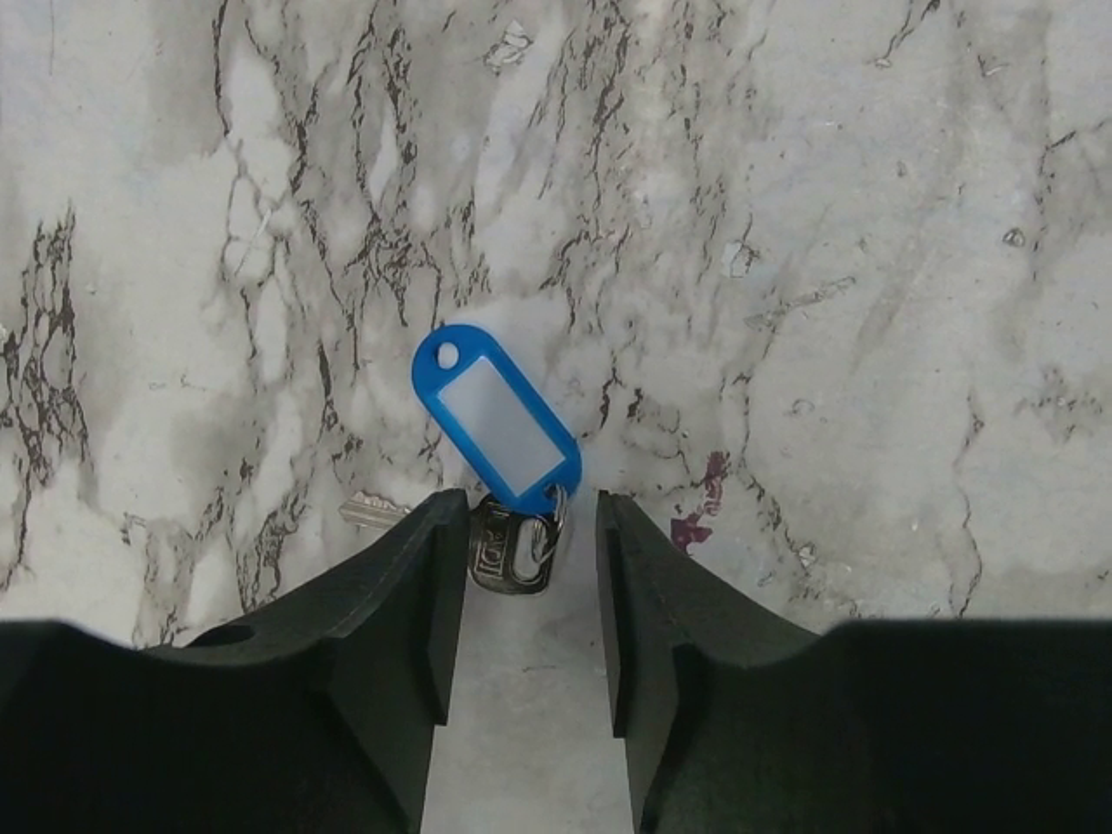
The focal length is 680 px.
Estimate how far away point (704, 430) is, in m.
0.152
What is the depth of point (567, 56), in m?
0.149
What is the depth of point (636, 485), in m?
0.155
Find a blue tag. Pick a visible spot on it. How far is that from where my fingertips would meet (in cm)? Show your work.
Where the fingertips would meet: at (530, 511), depth ≈ 14.9 cm
Blue tag: at (473, 390), depth ≈ 15.8 cm
Ahead = object depth − fingertip depth = 15.8 − 14.9 = 0.9 cm
Right of the fingertips ≈ -1.4 cm
Down from the fingertips ≈ -2.7 cm
Total distance = √(ahead² + right² + down²) = √(0.9² + (-1.4)² + (-2.7)²) = 3.2 cm
